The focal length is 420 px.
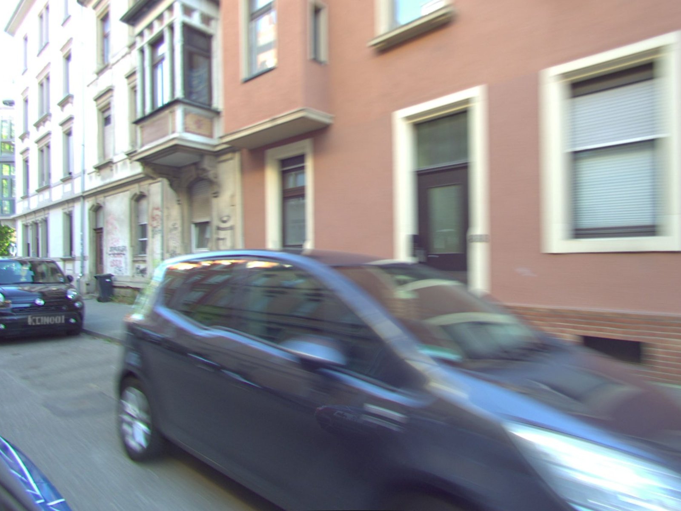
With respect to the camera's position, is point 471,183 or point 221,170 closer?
point 471,183

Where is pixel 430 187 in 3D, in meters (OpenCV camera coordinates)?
(1.41, -1.04, 6.59)

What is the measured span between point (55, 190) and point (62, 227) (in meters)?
2.04

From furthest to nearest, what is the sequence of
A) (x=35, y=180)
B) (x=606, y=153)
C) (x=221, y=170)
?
(x=35, y=180)
(x=221, y=170)
(x=606, y=153)

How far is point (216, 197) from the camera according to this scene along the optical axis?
1026 cm

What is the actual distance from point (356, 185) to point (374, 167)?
50 centimetres

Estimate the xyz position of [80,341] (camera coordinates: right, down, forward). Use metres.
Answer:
(-5.19, 1.66, 8.74)

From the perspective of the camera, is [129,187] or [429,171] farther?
[129,187]

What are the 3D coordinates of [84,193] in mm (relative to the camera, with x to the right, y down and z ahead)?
(-9692, -2270, 16538)

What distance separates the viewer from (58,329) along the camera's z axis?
8.43 meters

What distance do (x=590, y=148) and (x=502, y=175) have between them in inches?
41.7

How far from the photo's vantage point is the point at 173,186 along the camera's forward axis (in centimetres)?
1138

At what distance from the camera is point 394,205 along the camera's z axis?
22.3 ft

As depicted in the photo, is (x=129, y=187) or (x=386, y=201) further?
(x=129, y=187)

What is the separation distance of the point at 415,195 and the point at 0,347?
802 centimetres

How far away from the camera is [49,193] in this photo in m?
20.5

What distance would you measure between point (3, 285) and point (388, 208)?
764cm

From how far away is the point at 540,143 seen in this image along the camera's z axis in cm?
527

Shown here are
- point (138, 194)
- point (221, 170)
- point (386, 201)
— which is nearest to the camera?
point (386, 201)

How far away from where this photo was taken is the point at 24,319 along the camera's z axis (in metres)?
8.03

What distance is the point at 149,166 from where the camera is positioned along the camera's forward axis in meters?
10.9

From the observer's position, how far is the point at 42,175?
21.9 m

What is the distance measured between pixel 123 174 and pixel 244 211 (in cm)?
722
